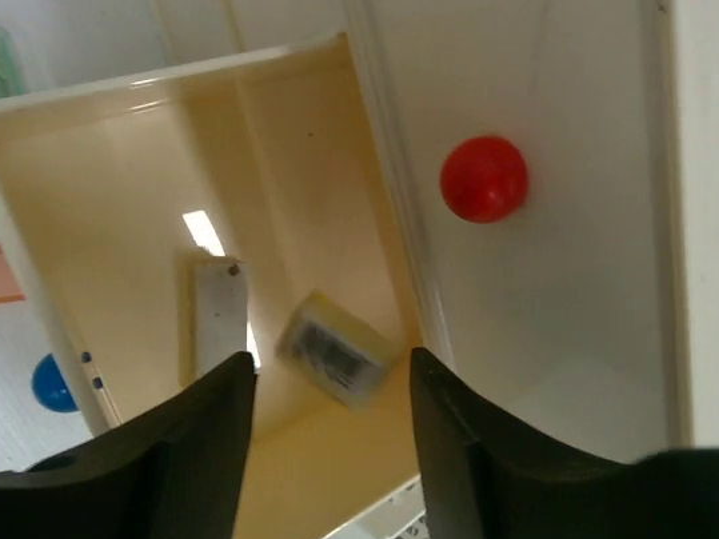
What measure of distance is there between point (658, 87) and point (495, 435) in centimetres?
6.2

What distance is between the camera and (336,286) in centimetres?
23.2

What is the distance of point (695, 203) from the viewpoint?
0.305 ft

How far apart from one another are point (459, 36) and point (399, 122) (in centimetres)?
3.1

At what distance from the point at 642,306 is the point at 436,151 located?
0.196 feet

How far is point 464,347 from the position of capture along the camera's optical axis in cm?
15.8

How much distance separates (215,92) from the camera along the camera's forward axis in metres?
0.192

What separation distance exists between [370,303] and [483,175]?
0.133 meters

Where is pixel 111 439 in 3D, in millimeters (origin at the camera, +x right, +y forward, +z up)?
(-41, 84, -28)

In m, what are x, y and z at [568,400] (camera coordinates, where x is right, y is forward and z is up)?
(0.052, 0.129, -0.033)

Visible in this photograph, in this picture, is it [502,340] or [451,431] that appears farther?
[502,340]

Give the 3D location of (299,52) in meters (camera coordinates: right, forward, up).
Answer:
(-0.016, 0.144, 0.058)

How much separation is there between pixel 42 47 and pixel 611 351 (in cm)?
25.7

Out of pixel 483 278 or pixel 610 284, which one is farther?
pixel 483 278

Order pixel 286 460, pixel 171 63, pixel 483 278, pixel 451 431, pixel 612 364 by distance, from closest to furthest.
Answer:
pixel 451 431 → pixel 612 364 → pixel 483 278 → pixel 286 460 → pixel 171 63

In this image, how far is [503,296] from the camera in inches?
5.31

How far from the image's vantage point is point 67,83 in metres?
0.240

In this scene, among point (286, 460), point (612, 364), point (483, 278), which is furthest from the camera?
point (286, 460)

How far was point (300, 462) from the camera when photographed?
0.210m

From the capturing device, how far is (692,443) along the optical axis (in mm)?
107

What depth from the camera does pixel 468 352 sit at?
157 mm

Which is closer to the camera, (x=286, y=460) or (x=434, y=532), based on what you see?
(x=434, y=532)

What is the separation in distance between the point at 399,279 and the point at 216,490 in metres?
0.151
